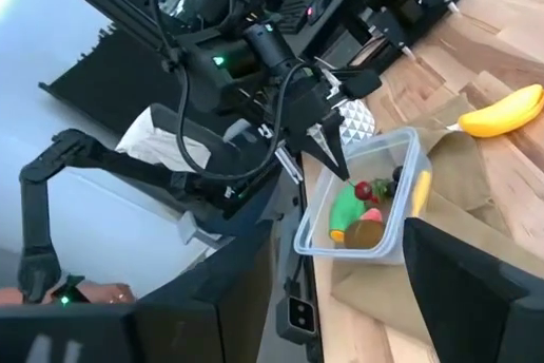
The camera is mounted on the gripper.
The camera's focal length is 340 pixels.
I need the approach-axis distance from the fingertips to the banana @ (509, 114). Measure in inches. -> The banana @ (509, 114) is 10.9 inches ahead.
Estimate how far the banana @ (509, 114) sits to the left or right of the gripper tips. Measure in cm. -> 20.6 centimetres to the right.
